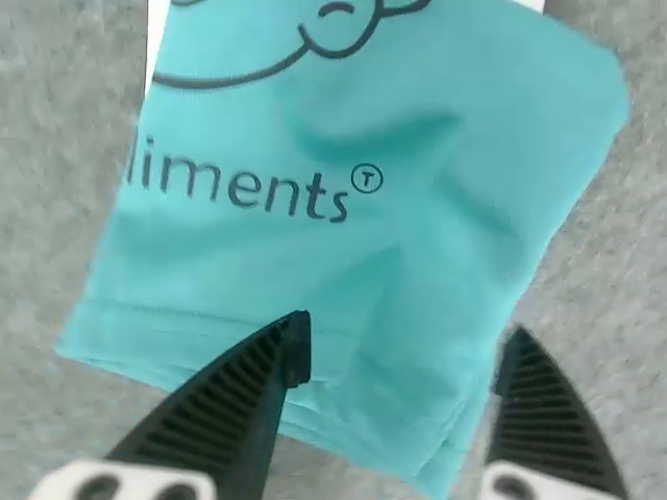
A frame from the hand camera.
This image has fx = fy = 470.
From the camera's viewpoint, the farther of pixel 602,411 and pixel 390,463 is pixel 602,411.
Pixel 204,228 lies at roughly 17 cm from the camera.
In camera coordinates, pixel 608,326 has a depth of 22 cm.
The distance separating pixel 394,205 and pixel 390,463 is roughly 10 cm.
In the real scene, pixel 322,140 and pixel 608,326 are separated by 16 cm, point to point.
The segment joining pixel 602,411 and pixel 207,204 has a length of 21 cm.
